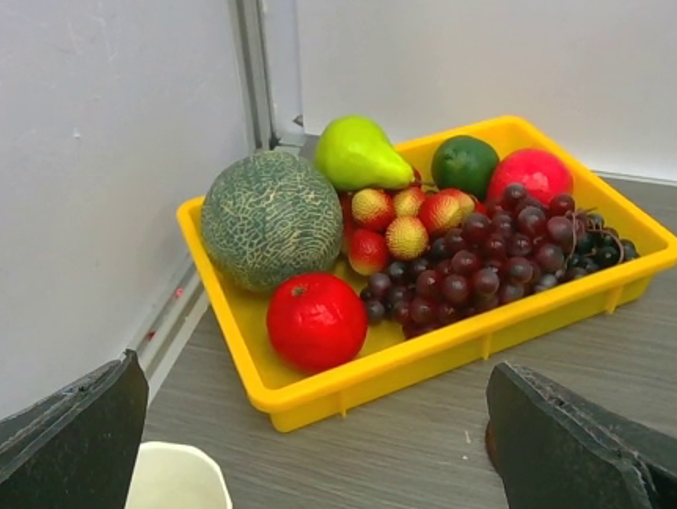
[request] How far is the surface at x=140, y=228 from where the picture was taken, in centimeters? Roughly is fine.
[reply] 56 cm
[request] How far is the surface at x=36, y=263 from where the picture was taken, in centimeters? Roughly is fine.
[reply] 44 cm
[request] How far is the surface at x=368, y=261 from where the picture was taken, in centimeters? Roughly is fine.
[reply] 52 cm
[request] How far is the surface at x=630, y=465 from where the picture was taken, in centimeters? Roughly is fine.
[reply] 8 cm
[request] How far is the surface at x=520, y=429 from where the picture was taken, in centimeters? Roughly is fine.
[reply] 13 cm
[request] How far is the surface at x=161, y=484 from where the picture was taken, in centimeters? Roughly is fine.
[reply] 33 cm
